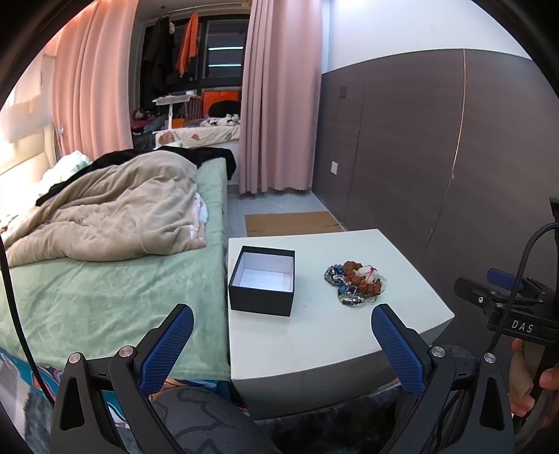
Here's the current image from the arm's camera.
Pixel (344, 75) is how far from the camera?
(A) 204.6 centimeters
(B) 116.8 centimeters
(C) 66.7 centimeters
B

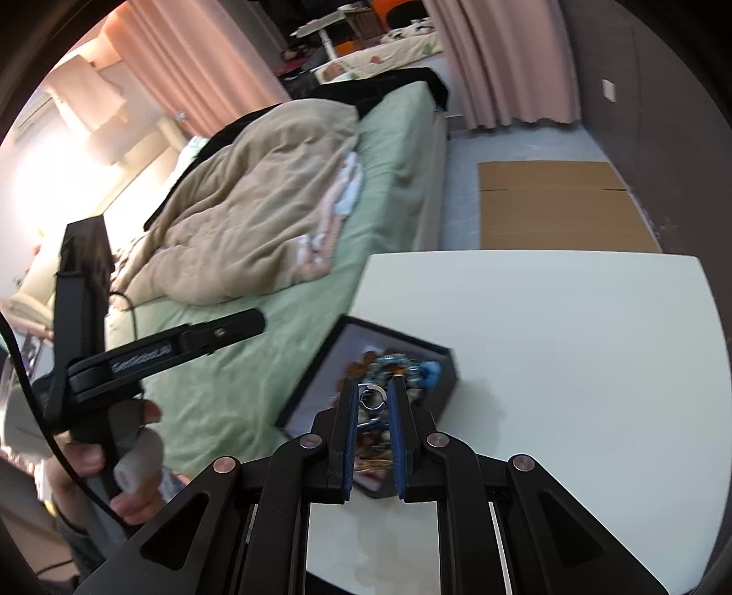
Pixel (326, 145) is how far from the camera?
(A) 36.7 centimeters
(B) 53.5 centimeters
B

